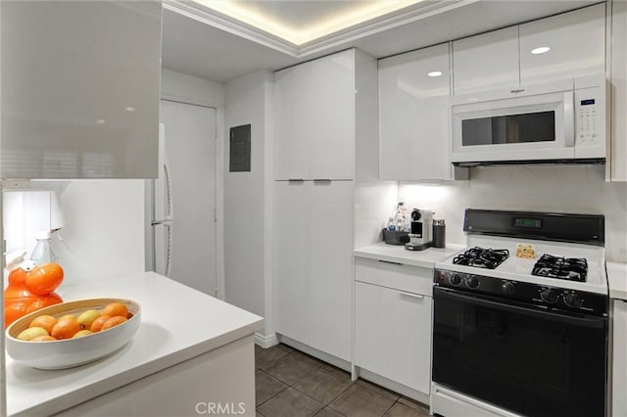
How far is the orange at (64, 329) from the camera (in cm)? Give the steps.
Edges: (50, 333), (80, 324)
Physical size ≈ 8.0 cm
Size in pixels = sqrt((80 - 50)^2 + (333 - 324)^2) = 31 px
Focal length ≈ 360 px
Depth = focal length * physical size / size in pixels = 360 * 8.0 / 31 = 92.9 cm
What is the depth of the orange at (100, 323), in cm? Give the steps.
Edges: (104, 315), (93, 332)
Physical size ≈ 5.5 cm
Size in pixels = sqrt((104 - 93)^2 + (332 - 315)^2) = 20 px
Depth = focal length * physical size / size in pixels = 360 * 5.5 / 20 = 99.0 cm
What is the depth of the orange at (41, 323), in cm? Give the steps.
Edges: (28, 326), (57, 319)
Physical size ≈ 7.9 cm
Size in pixels = sqrt((57 - 28)^2 + (326 - 319)^2) = 30 px
Depth = focal length * physical size / size in pixels = 360 * 7.9 / 30 = 94.8 cm
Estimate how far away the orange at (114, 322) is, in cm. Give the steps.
Edges: (100, 328), (128, 318)
Physical size ≈ 7.9 cm
Size in pixels = sqrt((128 - 100)^2 + (328 - 318)^2) = 30 px
Depth = focal length * physical size / size in pixels = 360 * 7.9 / 30 = 94.8 cm
